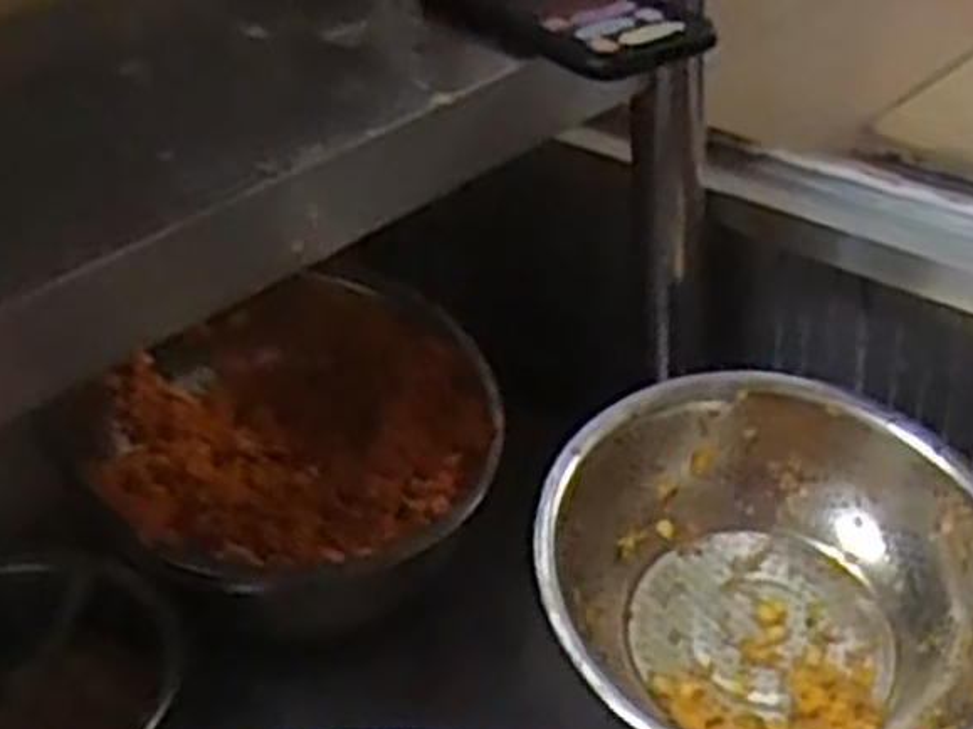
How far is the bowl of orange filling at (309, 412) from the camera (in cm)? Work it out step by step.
Edge pixels: (116, 524), (478, 348)
Physical size ~ 24.7 cm
Size in the image = sqrt((478 - 116)**2 + (524 - 348)**2) = 403 px
Focal length ~ 1320 px
Depth = focal length * physical size / size in the image = 1320 * 24.7 / 403 = 80.9 cm
